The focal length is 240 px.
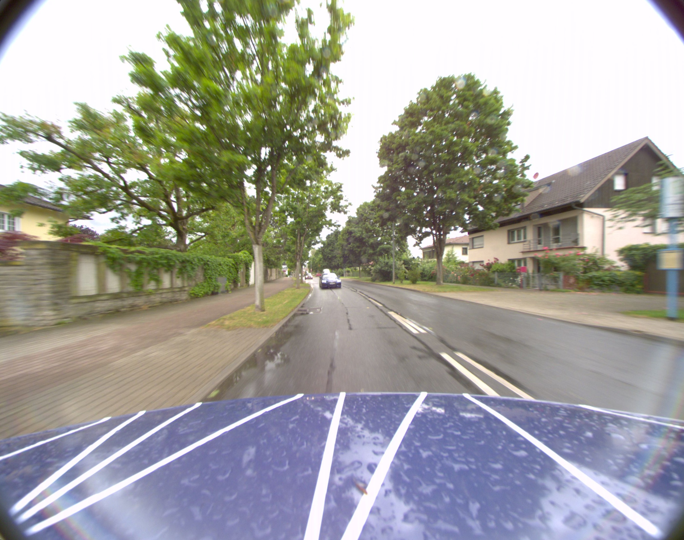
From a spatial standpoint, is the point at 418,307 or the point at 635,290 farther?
the point at 635,290

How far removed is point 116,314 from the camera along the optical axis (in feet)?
25.3

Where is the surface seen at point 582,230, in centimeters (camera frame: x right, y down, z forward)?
(1682, -301, 1694)

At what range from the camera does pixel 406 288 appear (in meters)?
18.6

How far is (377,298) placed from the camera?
13.5 m

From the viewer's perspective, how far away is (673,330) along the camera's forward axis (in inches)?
205

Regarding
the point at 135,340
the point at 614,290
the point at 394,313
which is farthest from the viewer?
the point at 614,290

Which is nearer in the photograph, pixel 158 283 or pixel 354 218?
pixel 158 283

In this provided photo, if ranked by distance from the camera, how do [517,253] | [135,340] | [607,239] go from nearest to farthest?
1. [135,340]
2. [607,239]
3. [517,253]

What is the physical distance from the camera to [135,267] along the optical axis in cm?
849

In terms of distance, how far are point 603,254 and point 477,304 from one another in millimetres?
14689

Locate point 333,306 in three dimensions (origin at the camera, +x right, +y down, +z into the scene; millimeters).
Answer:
(-487, 1581, 11354)

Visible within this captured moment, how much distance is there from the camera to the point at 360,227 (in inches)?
1300

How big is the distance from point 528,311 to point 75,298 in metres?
13.8

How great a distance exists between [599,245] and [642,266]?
12.6 ft

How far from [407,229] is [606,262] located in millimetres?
13087

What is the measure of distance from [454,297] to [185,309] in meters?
12.3

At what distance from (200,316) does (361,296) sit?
9232mm

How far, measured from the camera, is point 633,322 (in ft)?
20.2

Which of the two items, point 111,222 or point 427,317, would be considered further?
point 111,222

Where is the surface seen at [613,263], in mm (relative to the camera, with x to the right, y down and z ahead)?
(18402, -653, 16370)

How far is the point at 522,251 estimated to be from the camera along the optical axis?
21.8m

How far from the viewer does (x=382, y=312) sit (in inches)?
362
